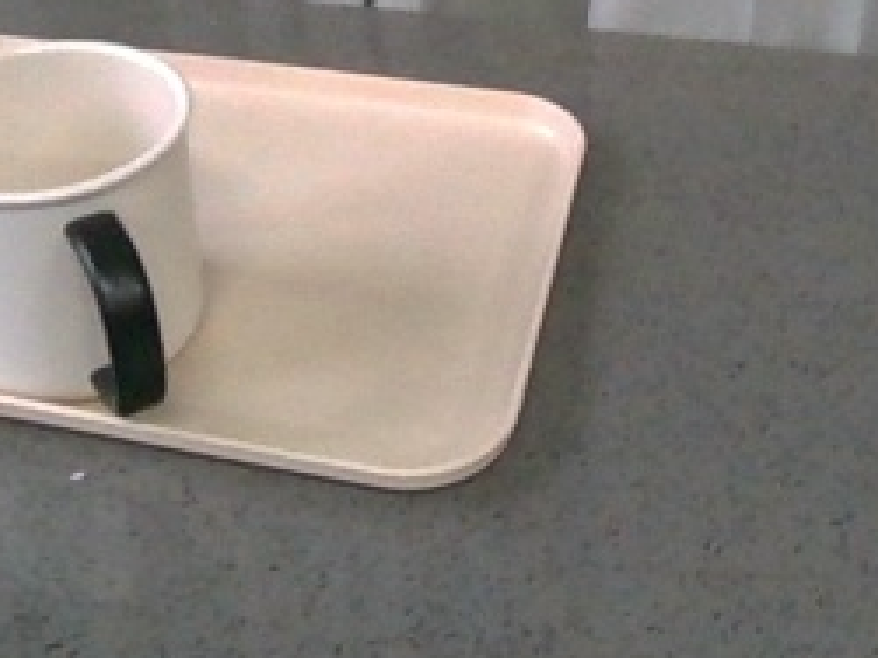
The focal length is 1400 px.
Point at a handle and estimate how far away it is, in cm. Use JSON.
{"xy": [131, 383], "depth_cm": 40.8}
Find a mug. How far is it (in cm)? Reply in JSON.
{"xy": [36, 155], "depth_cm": 48.3}
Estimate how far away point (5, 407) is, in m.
0.441
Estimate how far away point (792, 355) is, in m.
0.469
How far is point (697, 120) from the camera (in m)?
0.602
